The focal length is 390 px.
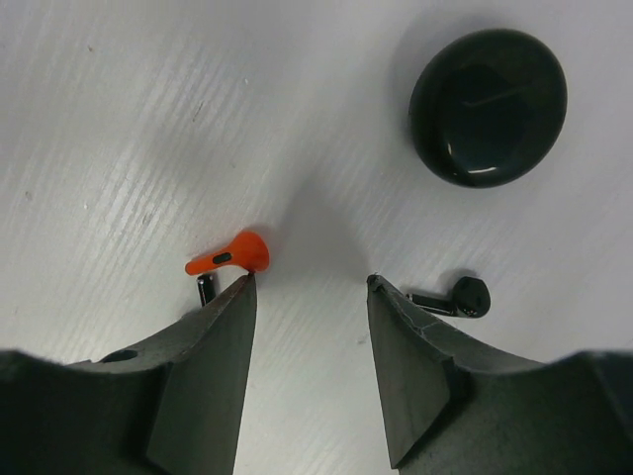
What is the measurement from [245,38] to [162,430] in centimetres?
11.6

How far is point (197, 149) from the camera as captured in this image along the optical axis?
13.6cm

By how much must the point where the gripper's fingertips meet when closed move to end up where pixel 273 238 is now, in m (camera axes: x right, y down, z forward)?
(-0.015, -0.017, -0.001)

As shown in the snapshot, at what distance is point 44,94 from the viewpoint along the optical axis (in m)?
0.13

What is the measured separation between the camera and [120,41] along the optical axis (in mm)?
124

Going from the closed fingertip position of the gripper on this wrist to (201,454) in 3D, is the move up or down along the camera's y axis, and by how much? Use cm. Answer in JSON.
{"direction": "down", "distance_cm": 2.8}

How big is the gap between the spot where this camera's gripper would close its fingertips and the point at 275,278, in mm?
15

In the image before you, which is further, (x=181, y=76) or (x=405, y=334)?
(x=181, y=76)

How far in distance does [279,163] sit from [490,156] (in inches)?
2.78

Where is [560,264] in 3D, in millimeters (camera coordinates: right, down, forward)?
(100, 11, 156)

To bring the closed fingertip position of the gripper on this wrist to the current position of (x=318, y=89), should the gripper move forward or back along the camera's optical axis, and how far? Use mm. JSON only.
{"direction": "back", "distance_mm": 18}

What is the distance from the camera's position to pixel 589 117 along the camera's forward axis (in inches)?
5.43

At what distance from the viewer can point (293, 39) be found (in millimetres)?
126

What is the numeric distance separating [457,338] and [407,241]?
69 mm

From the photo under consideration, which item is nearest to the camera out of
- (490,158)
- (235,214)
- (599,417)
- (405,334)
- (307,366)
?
(599,417)

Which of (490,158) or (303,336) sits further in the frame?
(303,336)

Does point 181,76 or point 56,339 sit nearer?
point 181,76

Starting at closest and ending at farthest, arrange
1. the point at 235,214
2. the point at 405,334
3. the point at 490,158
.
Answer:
the point at 405,334 < the point at 490,158 < the point at 235,214

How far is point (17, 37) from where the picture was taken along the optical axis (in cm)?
12.3

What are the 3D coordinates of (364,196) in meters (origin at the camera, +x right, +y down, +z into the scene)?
(0.018, -0.016, 0.144)

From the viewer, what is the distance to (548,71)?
0.376 feet

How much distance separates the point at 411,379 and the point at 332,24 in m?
0.11

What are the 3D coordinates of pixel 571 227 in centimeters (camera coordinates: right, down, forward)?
(10.1, -0.5, 15.1)

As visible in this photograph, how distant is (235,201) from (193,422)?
8.7cm

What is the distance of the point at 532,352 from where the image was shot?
17.0 cm

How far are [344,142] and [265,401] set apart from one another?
117 millimetres

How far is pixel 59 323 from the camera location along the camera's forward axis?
15.6cm
